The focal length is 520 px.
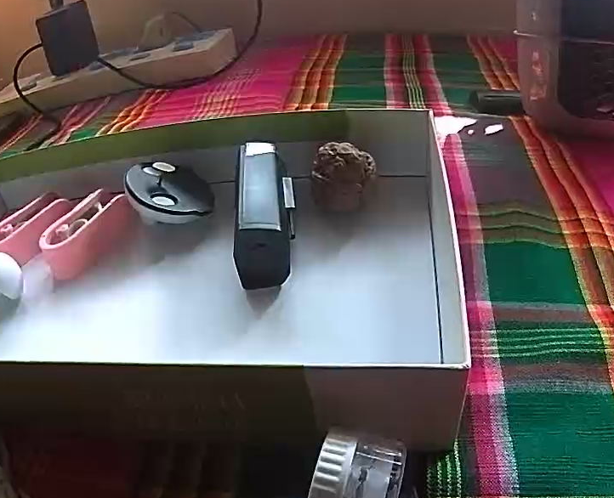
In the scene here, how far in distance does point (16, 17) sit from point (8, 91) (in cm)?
12.2

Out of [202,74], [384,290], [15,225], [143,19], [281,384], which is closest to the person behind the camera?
[281,384]

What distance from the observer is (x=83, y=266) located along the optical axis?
8.42 inches

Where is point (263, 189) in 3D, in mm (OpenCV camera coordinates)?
(-16, -22, 193)

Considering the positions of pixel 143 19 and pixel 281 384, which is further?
pixel 143 19

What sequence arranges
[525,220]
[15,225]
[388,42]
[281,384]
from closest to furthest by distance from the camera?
[281,384], [525,220], [15,225], [388,42]

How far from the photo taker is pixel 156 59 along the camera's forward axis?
415mm

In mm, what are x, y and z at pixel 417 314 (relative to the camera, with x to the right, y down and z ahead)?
(37, 21, 171)

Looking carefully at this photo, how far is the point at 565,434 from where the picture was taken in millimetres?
128

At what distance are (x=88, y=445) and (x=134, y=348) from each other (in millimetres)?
40

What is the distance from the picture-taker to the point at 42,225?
23.1 centimetres

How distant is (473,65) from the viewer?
0.40 m

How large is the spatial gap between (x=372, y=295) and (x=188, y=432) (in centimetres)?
7.9

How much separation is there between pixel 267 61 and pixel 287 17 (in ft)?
0.33

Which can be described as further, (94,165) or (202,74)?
(202,74)

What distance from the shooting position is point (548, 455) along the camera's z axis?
122 mm

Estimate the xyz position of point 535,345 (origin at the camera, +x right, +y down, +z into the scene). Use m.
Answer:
(0.073, 0.029, 0.155)

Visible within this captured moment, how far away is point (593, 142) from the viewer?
27.5 cm

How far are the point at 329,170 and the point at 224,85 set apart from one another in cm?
22.4

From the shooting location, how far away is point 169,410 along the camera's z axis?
129mm

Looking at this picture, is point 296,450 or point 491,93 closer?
point 296,450

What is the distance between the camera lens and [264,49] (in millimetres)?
473

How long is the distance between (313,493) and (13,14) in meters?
0.63
